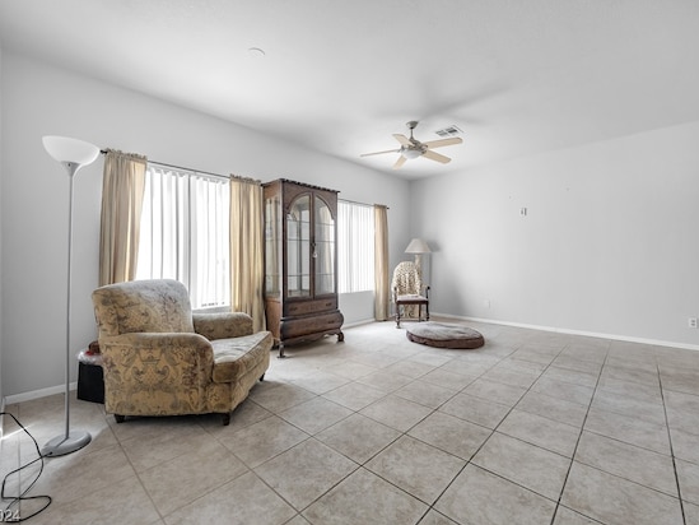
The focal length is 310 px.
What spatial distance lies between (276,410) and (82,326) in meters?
1.97

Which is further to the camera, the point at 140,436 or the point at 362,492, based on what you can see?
the point at 140,436

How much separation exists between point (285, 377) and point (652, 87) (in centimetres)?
452

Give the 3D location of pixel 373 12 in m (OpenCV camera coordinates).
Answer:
(0.16, -1.68, 2.09)

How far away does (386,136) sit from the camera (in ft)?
13.9

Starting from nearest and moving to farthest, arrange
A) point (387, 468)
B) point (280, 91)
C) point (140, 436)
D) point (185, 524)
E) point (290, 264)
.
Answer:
point (185, 524) → point (387, 468) → point (140, 436) → point (280, 91) → point (290, 264)

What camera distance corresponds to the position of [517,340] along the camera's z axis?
427 centimetres

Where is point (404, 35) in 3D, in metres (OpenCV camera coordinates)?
(0.41, -1.69, 2.31)

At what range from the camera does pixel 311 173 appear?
4.72 m

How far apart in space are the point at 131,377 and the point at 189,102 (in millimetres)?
2728

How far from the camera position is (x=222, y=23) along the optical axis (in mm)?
2217

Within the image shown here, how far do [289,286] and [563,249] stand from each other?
4.12m

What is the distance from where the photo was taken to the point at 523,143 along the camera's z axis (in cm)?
447

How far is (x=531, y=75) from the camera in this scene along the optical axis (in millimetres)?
2797

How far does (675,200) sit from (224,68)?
5.41 metres

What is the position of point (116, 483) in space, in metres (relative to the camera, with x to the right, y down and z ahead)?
(-1.17, 1.11, 1.62)

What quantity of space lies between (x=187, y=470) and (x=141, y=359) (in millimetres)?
804

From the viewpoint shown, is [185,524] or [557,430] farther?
[557,430]

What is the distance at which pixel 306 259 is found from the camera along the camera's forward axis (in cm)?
405

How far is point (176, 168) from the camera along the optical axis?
3.36 meters

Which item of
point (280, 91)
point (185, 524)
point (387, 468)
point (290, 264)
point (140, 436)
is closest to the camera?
point (185, 524)

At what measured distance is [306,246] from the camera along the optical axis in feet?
13.3

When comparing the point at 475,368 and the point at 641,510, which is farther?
the point at 475,368
